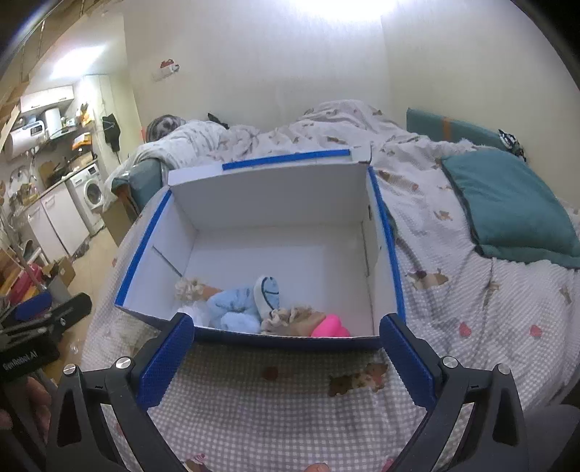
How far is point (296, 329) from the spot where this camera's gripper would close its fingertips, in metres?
0.149

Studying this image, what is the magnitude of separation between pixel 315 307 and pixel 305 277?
52 mm

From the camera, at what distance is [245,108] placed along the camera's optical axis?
1417mm

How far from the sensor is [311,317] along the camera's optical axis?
273mm

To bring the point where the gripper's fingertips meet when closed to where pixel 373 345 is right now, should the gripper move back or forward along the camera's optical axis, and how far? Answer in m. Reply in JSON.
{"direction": "forward", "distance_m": 0.081}

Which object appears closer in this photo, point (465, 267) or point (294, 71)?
point (465, 267)

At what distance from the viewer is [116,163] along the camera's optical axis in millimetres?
2397

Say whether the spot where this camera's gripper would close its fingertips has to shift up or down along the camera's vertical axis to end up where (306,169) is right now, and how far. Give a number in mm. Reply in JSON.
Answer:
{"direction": "up", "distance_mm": 156}

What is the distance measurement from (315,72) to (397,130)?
844 millimetres

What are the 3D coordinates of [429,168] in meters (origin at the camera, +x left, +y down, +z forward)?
(-0.527, -0.310, 0.666)

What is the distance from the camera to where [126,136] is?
96.23 inches

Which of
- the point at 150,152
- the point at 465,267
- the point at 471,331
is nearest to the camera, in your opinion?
the point at 471,331

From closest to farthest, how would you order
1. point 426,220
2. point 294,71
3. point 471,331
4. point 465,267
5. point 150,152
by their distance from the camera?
point 471,331, point 465,267, point 426,220, point 150,152, point 294,71

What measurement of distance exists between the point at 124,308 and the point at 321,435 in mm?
270

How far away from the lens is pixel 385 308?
0.722 ft

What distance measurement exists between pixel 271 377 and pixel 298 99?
5.735 feet

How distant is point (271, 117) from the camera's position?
1.472 meters

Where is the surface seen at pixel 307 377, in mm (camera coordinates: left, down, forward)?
(-23, 152, 240)

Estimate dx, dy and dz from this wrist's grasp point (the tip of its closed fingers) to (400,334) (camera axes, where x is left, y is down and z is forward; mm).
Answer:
(-49, 0, -44)

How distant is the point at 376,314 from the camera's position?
265 millimetres

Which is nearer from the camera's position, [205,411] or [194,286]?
[205,411]

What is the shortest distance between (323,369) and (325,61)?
187.5cm

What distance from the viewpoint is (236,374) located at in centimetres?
24.9

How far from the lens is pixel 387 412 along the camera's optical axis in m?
0.168

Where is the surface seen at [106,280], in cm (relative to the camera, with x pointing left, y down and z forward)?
(44.3, 6.9, 40.7)

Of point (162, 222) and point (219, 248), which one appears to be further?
point (219, 248)

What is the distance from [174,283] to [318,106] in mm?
1369
